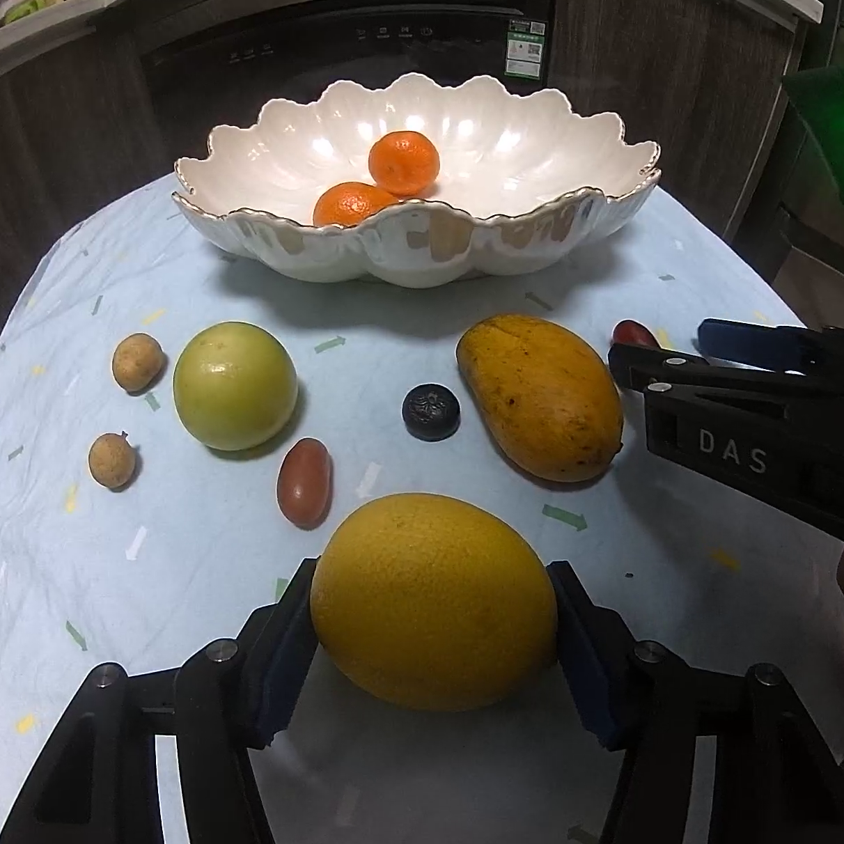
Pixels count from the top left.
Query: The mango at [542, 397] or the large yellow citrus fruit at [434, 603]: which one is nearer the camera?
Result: That's the large yellow citrus fruit.
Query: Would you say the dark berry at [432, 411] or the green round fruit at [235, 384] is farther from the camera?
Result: The dark berry sits farther back.
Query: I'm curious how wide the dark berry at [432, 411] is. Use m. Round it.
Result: Around 0.02 m across.
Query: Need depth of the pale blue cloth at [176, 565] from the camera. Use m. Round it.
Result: The camera is 0.13 m from the pale blue cloth at [176, 565].
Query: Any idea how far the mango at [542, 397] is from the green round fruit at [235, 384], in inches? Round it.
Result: About 4 in apart.
